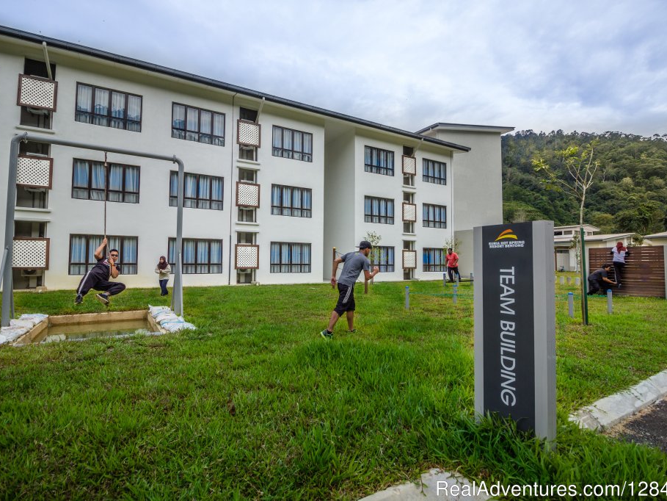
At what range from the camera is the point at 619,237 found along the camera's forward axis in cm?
3819

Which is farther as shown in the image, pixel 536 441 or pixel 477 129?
pixel 477 129

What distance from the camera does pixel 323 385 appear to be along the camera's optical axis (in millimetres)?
3919

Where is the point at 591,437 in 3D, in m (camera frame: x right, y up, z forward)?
(2.15, -1.56, 2.93)

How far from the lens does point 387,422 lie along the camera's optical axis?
311 centimetres

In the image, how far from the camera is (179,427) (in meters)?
2.94

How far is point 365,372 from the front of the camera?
4169 millimetres

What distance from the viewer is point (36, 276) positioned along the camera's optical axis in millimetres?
15285

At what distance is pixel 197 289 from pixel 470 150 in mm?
26236

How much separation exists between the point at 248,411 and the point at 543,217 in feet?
197

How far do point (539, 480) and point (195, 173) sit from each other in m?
19.4

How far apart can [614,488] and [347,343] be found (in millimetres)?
3471

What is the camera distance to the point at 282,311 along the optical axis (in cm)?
967

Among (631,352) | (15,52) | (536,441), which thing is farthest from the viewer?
(15,52)

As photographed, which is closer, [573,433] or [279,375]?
[573,433]

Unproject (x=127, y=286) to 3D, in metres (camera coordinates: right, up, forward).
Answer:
(-9.82, -1.73, 16.41)

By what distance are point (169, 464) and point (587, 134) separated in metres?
96.5

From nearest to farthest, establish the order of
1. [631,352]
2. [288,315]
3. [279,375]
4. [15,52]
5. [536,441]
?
[536,441]
[279,375]
[631,352]
[288,315]
[15,52]

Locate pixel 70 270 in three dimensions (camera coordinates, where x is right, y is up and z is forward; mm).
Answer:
(-11919, -912, 15606)

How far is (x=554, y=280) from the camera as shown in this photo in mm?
2559

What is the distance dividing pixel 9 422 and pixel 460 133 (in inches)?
1304

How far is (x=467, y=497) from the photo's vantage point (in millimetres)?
2296

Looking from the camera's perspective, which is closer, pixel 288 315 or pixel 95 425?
pixel 95 425
